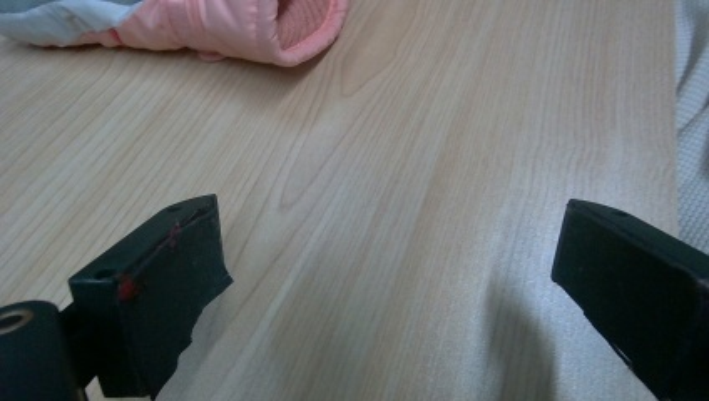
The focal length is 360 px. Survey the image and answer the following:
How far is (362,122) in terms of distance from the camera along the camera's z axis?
0.494 feet

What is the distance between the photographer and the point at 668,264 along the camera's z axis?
0.059 m

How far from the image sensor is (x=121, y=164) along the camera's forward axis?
15.2 centimetres

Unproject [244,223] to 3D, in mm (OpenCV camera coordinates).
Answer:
(-40, 8, 132)

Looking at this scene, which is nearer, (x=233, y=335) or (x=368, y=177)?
(x=233, y=335)

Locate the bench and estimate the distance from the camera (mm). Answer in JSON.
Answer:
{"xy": [377, 167], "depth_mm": 138}

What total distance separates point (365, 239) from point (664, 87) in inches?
5.37

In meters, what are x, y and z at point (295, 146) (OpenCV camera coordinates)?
(-0.024, -0.022, 0.148)

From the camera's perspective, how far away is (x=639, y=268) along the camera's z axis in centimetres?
6.5

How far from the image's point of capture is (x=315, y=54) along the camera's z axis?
167mm

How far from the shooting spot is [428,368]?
0.102 meters

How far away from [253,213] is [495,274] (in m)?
0.086

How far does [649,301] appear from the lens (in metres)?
0.063

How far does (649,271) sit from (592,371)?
0.165 feet

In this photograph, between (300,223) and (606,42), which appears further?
(606,42)

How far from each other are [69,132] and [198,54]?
69mm

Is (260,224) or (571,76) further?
(571,76)

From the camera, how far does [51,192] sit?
5.82 inches
